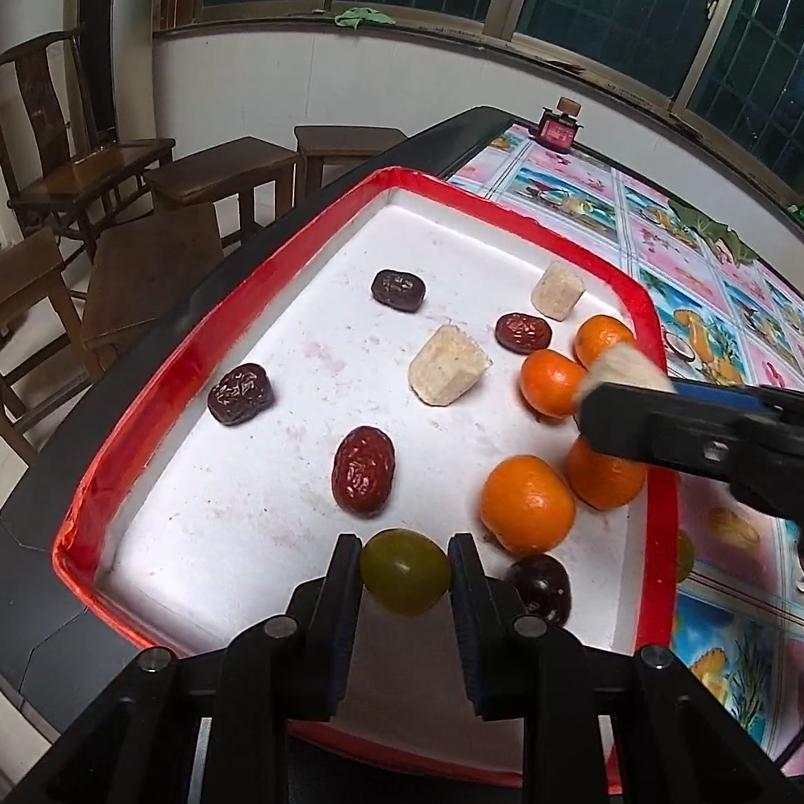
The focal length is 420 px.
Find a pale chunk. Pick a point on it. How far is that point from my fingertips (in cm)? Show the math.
Where the fingertips would meet: pixel (402, 547), depth ≈ 13.1 cm
Pale chunk: pixel (449, 363), depth ≈ 16.8 cm
Forward = object depth − fingertip depth = 16.8 − 13.1 = 3.7 cm
Right of the fingertips ≈ 1.9 cm
Down from the fingertips ≈ -6.4 cm
Straight-line distance = √(forward² + right² + down²) = √(3.7² + 1.9² + (-6.4)²) = 7.6 cm
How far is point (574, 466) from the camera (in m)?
0.169
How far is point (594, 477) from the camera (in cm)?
16.0
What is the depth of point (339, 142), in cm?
105.2
